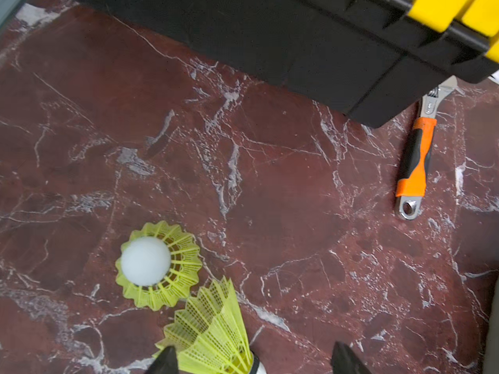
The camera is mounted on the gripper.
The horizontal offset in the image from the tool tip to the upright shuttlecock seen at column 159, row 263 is 5.4 centimeters left.
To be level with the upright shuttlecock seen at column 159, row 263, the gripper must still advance 5.5 centimeters.
